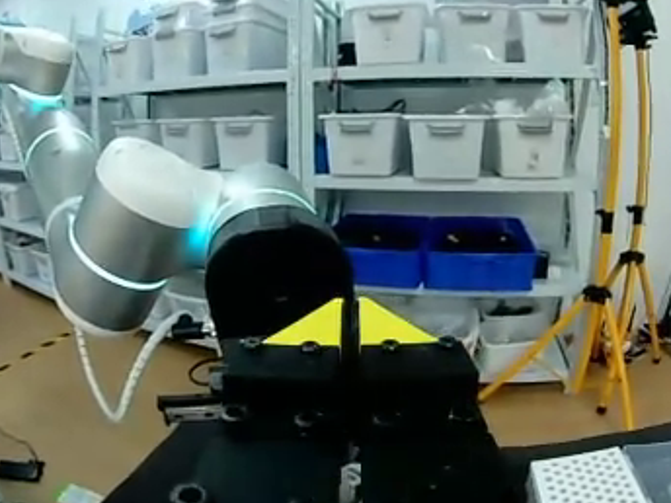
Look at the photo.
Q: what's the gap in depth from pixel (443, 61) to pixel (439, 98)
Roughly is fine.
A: 0.4 m
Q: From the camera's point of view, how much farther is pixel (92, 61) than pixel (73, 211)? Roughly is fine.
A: 1.5 m
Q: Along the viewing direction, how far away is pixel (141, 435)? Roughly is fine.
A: 1.4 m
